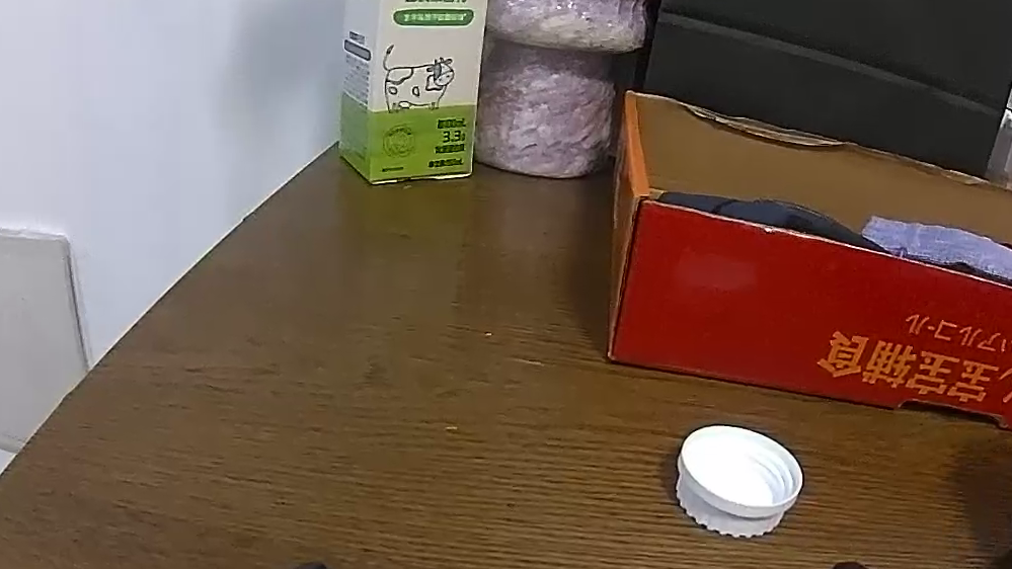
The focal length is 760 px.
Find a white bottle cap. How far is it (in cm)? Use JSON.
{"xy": [738, 483], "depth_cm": 23.1}
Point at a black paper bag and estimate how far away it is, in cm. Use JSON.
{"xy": [848, 11], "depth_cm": 42.8}
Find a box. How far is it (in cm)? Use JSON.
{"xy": [870, 326], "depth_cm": 28.9}
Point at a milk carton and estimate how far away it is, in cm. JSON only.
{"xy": [417, 3], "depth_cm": 39.2}
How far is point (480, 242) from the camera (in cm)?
39.3
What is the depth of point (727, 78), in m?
0.46
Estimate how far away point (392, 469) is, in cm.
23.4
